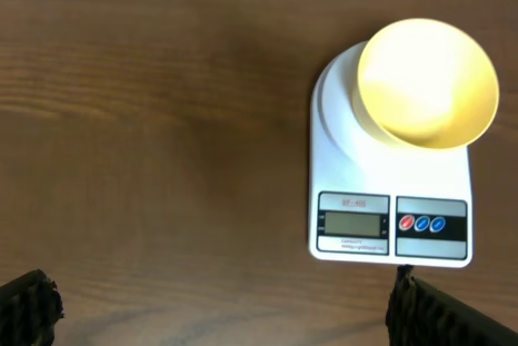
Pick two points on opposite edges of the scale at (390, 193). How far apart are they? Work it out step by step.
True span ≈ 15.1 cm
Edges: (310, 153), (467, 156)
Span in pixels = sqrt((467 - 310)^2 + (156 - 153)^2) = 157 px
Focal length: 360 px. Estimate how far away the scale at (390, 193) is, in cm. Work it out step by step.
Distance = focal length * true span / span in pixels = 360 * 15.1 / 157 = 34.6 cm
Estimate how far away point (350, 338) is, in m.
0.328
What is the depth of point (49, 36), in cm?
39.7
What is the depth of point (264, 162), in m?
0.365
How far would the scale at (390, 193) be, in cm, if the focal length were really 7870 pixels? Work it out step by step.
Distance = focal length * true span / span in pixels = 7870 * 15.1 / 157 = 756.9 cm
